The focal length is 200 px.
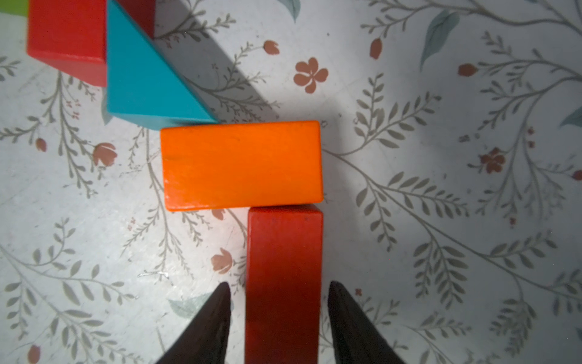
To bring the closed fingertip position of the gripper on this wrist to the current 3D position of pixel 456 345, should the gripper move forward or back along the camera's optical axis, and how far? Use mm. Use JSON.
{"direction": "forward", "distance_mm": 17}

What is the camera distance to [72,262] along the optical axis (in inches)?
4.07

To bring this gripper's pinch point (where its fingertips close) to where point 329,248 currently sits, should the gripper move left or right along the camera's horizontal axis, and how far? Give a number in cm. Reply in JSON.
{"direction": "right", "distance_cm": 2.4}

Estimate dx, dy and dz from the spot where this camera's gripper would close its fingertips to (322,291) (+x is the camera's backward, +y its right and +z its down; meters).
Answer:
(-0.014, 0.021, 0.006)

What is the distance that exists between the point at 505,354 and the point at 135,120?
0.22m

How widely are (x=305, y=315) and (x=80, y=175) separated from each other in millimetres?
123

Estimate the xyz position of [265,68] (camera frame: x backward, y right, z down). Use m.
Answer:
(-0.104, -0.009, -0.052)

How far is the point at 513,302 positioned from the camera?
113mm

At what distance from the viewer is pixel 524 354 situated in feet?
0.37

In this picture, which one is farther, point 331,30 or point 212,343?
point 331,30

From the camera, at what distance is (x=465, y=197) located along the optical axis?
11.0cm

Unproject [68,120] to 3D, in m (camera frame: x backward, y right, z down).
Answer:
(-0.101, -0.106, -0.027)

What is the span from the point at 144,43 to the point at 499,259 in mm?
195

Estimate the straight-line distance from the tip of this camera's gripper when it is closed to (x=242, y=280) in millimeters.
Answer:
25

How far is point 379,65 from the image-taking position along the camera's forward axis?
106mm

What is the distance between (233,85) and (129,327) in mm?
128

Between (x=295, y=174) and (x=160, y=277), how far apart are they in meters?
0.09

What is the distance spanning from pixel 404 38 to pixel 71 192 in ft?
0.61

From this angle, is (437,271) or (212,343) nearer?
(212,343)

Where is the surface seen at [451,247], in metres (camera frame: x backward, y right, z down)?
(-0.111, 0.092, 0.035)

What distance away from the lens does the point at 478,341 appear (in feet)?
0.37

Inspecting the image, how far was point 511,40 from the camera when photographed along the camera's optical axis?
108 millimetres

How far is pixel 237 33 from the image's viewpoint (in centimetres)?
10.3

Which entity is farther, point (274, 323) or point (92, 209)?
point (92, 209)

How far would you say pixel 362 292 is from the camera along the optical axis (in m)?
0.11
